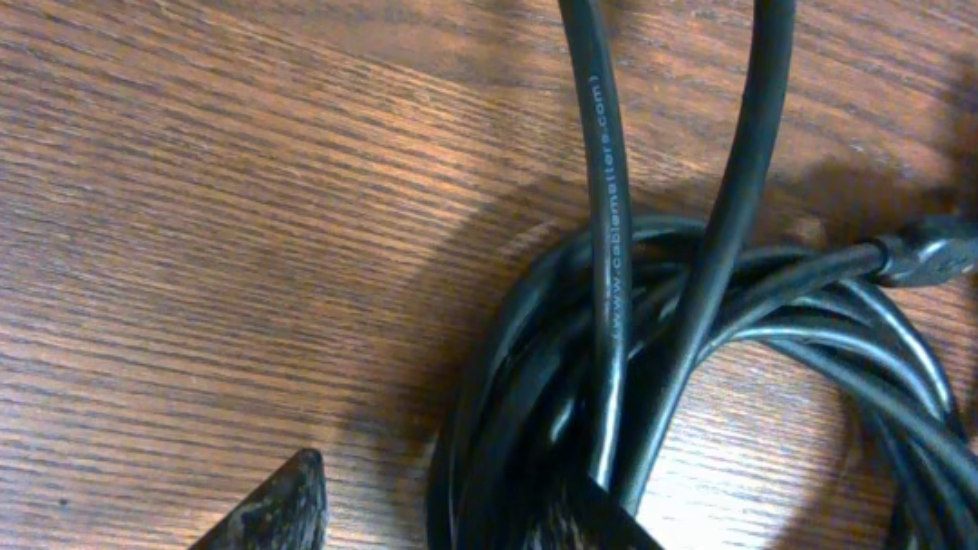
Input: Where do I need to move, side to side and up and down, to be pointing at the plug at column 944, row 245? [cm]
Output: 9.3 cm right, 3.0 cm up.
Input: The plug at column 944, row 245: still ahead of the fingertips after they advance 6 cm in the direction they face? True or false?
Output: False.
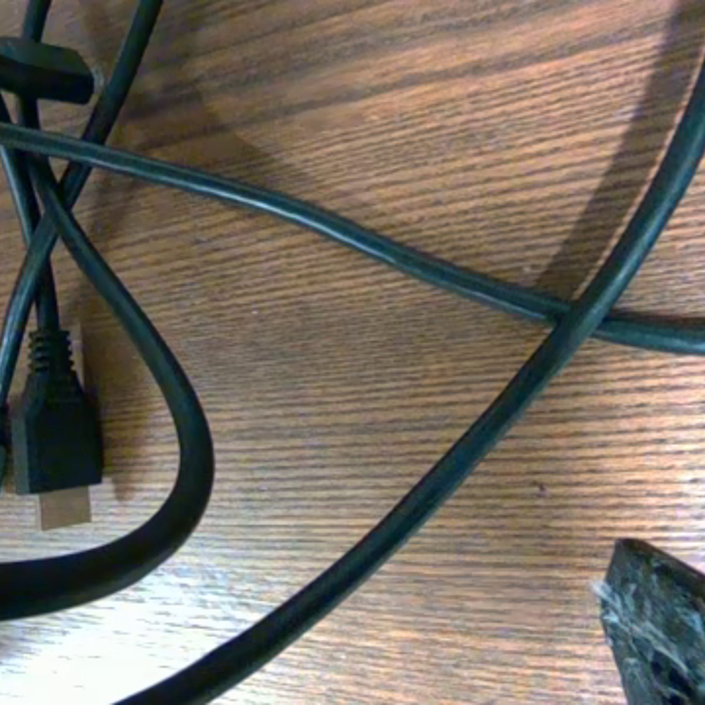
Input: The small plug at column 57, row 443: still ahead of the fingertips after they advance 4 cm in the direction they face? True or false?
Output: True.
